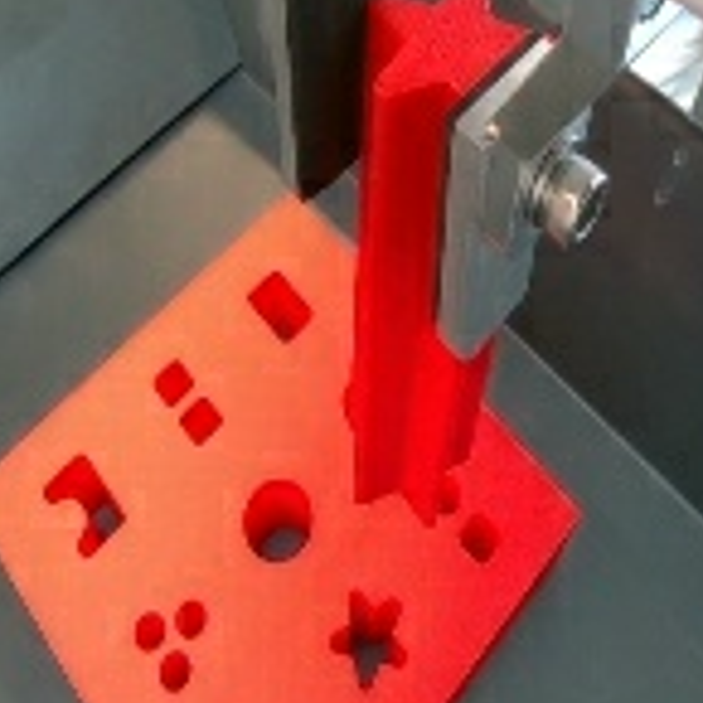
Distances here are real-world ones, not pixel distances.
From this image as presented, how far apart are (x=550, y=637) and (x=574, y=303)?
15.1 centimetres

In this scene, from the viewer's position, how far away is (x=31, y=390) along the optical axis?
0.48 meters

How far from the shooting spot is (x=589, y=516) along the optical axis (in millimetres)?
448

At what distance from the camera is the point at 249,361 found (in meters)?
0.43

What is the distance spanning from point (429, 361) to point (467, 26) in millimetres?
57

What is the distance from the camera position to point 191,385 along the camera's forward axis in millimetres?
436

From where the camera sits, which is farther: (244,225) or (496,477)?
(244,225)

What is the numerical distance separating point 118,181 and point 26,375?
0.13 metres

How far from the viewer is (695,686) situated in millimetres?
408

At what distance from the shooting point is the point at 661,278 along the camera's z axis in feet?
1.36

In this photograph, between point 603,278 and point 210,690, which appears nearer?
point 210,690

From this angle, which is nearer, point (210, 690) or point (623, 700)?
point (210, 690)

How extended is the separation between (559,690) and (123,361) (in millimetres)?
278

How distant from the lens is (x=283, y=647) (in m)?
0.36

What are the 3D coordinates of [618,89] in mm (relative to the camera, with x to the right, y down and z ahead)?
(140, -103, 396)

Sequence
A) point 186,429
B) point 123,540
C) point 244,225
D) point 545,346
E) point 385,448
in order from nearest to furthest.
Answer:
point 385,448
point 123,540
point 186,429
point 545,346
point 244,225

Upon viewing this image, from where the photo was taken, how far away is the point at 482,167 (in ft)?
0.36

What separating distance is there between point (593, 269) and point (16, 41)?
392 mm

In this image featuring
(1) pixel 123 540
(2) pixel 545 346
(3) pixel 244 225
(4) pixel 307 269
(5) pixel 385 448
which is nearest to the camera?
(5) pixel 385 448

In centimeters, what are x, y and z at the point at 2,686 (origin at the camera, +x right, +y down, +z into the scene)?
(-18.8, 13.5, 40.5)

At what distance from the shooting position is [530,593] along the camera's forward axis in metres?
0.40

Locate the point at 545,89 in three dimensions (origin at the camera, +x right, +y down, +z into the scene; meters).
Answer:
(0.029, -0.029, 0.113)

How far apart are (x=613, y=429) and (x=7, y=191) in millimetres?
414
